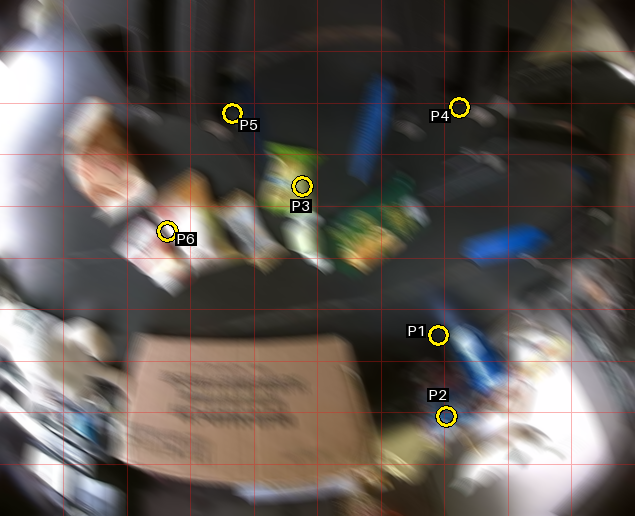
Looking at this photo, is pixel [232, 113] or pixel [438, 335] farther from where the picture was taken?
pixel [438, 335]
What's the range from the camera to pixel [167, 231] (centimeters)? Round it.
15 centimeters
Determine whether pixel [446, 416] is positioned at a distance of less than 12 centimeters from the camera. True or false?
false
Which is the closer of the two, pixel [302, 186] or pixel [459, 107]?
pixel [459, 107]
